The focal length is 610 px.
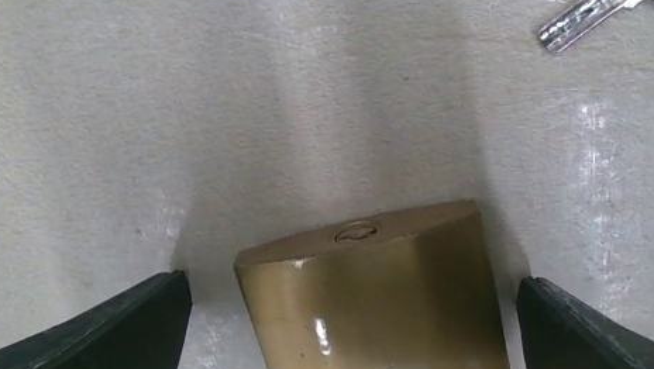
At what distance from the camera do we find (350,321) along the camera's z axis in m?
0.134

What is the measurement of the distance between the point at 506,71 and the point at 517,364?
0.251 ft

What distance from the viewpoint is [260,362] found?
15.9 centimetres

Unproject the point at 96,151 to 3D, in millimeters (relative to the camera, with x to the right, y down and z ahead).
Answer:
(-53, -8, 146)

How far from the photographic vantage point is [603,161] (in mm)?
137

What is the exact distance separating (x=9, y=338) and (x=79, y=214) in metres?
0.041

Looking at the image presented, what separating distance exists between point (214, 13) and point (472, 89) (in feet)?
0.194

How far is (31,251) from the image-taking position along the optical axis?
0.506ft

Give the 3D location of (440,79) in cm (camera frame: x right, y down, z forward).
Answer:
(2.6, -2.4, 13.5)

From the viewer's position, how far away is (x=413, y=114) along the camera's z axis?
138mm

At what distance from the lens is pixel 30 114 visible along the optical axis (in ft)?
0.473

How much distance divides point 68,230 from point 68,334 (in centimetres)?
5.2

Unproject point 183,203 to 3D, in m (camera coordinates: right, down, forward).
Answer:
(-0.033, 0.005, 0.148)

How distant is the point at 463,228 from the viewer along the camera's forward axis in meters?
0.133

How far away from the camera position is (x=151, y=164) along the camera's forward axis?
146mm

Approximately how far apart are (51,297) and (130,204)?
0.110ft

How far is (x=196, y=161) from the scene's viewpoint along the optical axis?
0.145 m
